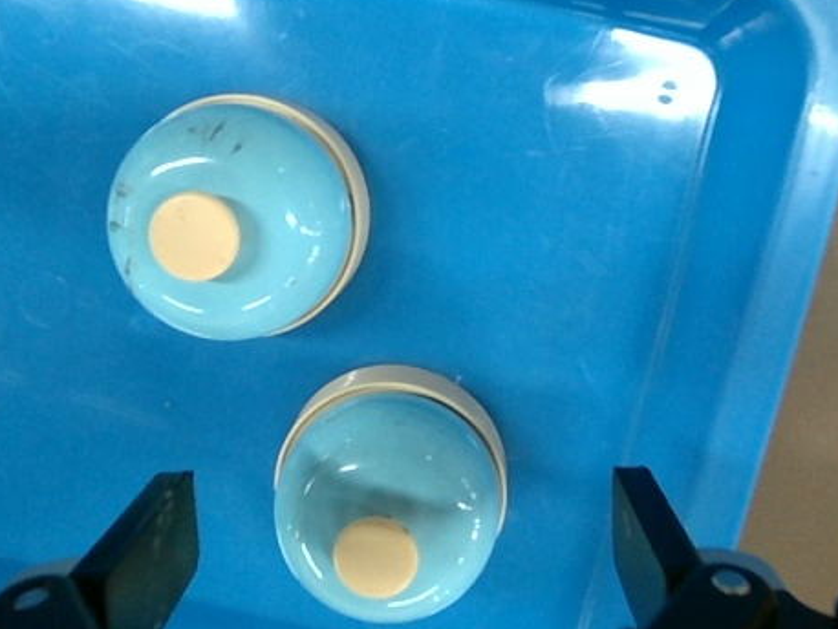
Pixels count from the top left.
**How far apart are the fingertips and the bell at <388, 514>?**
0.9cm.

